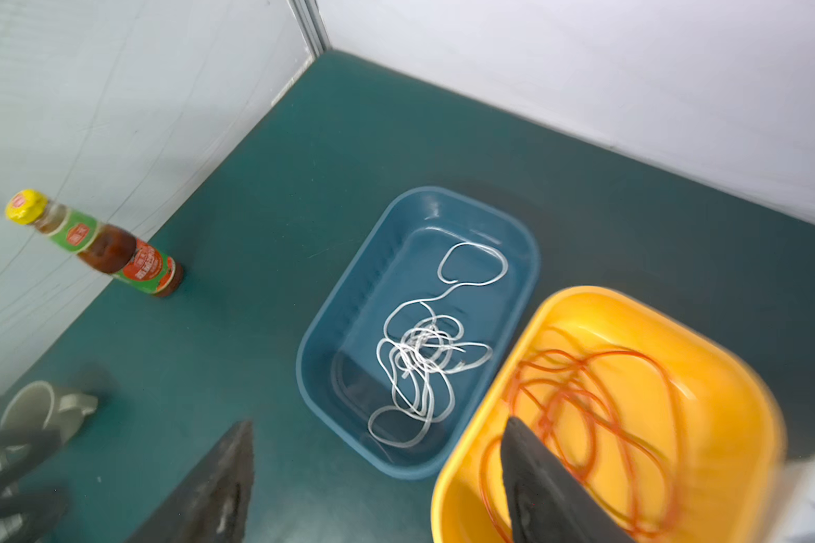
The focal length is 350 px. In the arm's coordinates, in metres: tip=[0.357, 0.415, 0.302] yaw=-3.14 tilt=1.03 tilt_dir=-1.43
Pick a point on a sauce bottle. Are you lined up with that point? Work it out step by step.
Sauce bottle: pixel (103, 245)
Spot straight below the gripper: (432, 463)
Offset right in the image ≈ -0.344 m
Offset up in the image ≈ 0.193 m
Image right, in the arm's axes = (cos(yaw), sin(yaw)) = (cos(-3.14), sin(-3.14)) = (-1.000, -0.002)
Image up, in the arm's axes = (-sin(yaw), cos(yaw)) = (0.002, -1.000)
Move = offset right · image right + offset up · image up = -0.344 · (-1.000, -0.002) + 0.193 · (0.002, -1.000) = (0.344, -0.192) m
Goal = tip + move = (0.357, 0.415) + (0.344, -0.192) = (0.701, 0.223) m
Length of the move = √(0.344² + (-0.192)²) = 0.394 m
Lined up (within 0.02 m)? 0.394 ≥ 0.02, so no
